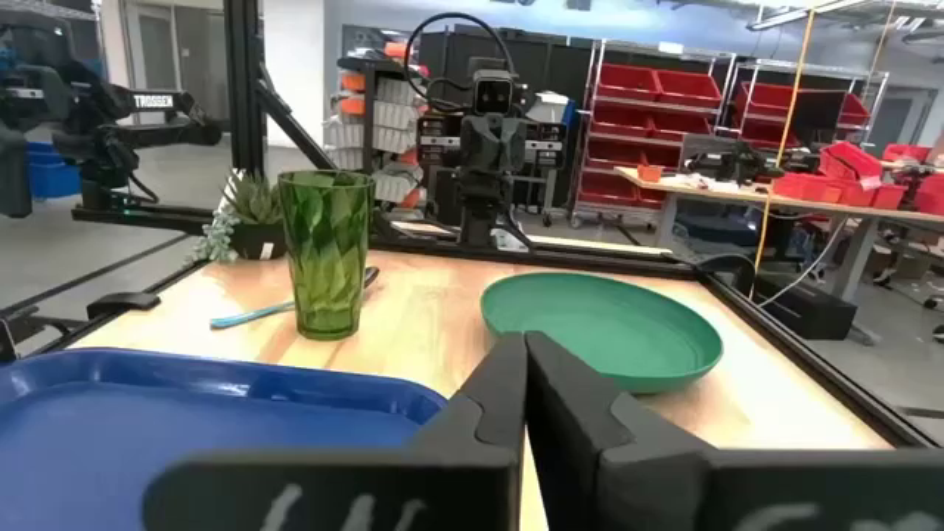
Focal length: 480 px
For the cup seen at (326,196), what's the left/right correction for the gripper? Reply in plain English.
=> It's 142 mm to the left.
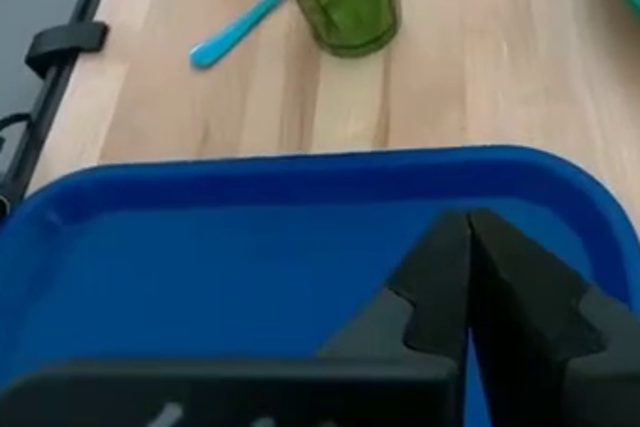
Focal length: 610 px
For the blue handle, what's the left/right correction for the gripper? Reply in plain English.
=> It's 140 mm to the left.
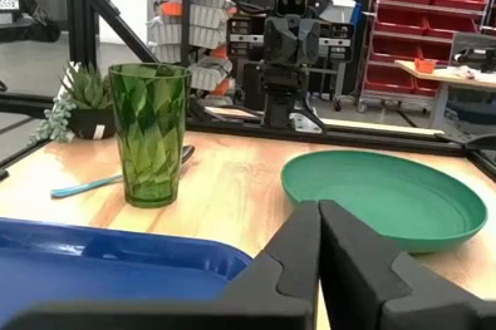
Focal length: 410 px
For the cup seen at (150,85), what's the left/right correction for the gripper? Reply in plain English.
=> It's 142 mm to the left.
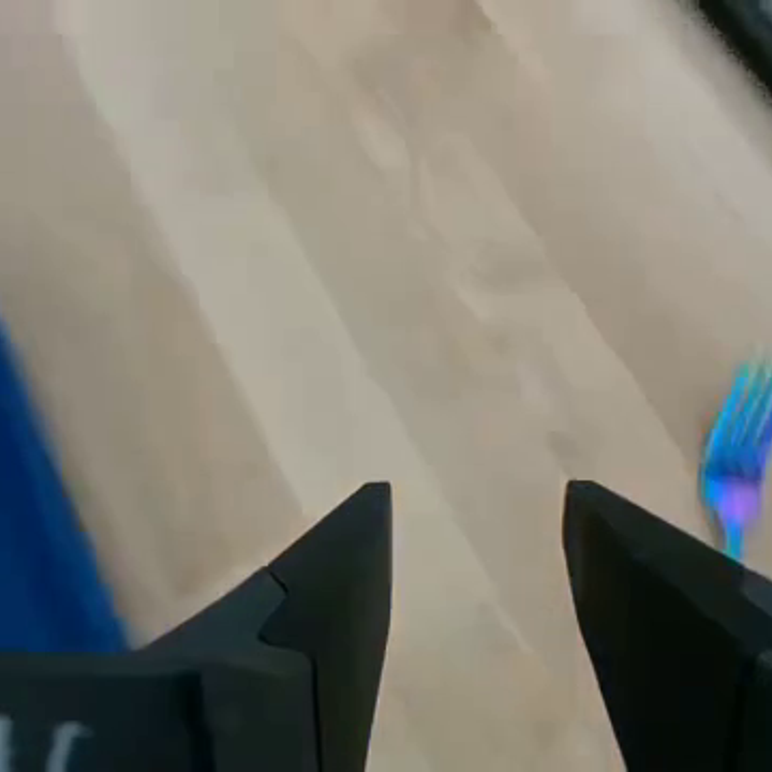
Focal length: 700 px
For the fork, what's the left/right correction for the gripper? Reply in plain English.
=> It's 120 mm to the right.
